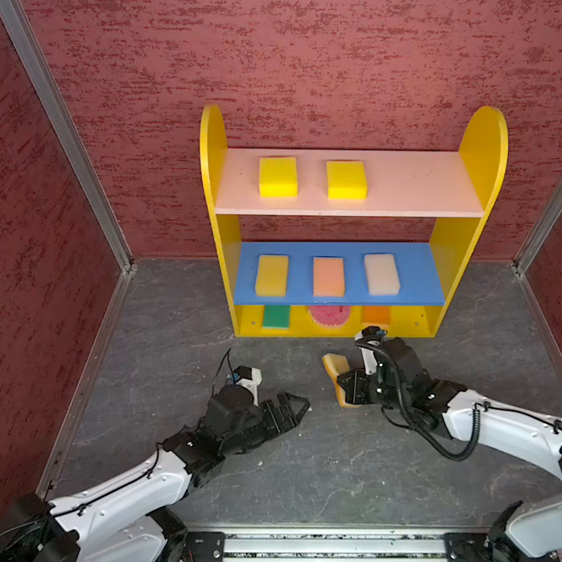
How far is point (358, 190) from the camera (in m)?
0.768
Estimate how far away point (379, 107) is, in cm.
90.8
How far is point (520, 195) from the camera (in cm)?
110.6
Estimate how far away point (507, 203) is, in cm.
112.1
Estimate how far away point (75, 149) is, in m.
0.976
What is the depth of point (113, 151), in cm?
100.1
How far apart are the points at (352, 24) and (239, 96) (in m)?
0.268
